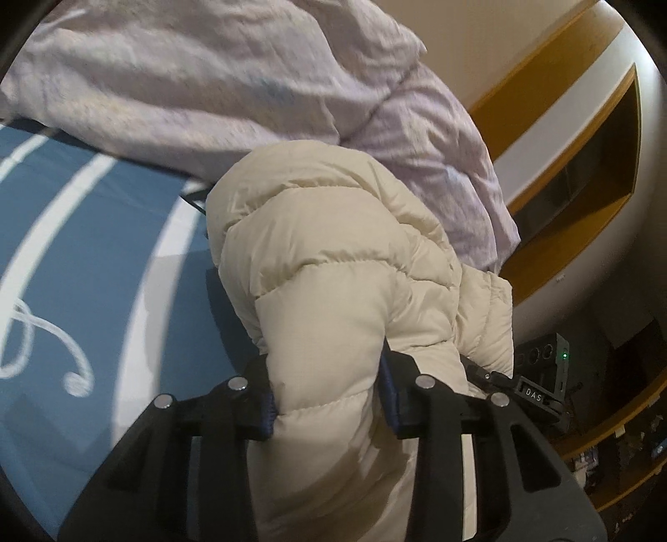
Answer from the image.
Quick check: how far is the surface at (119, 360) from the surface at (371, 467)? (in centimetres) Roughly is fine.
The distance is about 16 centimetres.
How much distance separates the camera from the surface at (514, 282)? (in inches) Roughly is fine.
53 inches, roughly.
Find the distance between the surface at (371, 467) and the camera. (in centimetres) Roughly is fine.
It's about 8 centimetres away.
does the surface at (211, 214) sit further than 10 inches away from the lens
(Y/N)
N
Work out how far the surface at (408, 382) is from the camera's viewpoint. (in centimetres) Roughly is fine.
I'd say 8 centimetres.
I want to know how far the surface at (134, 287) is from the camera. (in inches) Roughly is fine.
It's about 6 inches away.
